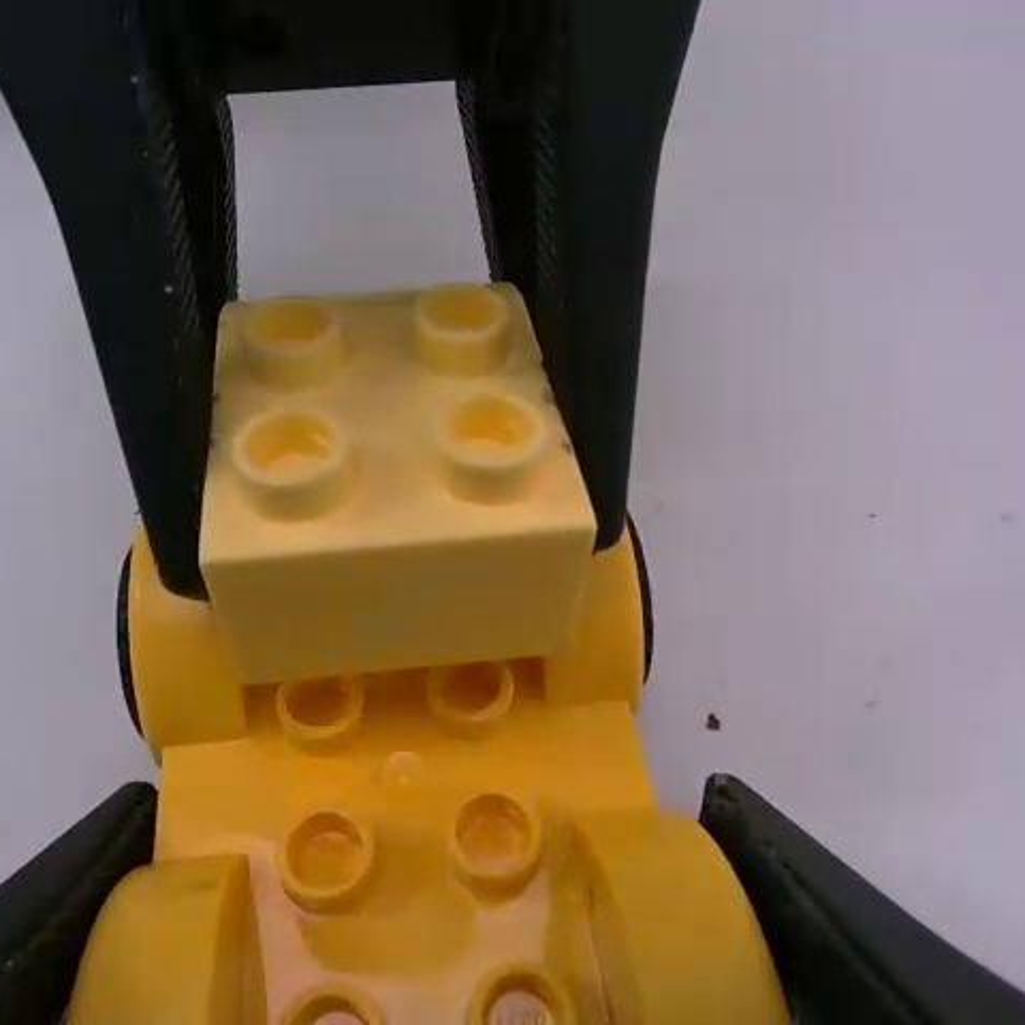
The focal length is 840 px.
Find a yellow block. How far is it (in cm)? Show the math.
Position in the image: (400, 522)
Edges: (203, 497), (573, 460)
Span in the image = √((573 − 203)² + (497 − 460)²) = 372 px
Physical span ≈ 3.2 cm
Distance from the camera = focal length × physical span / span in the image = 840 × 3.2 / 372 = 7.2 cm
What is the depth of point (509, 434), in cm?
7.6
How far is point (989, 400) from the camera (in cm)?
14.9
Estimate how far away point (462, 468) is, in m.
0.07
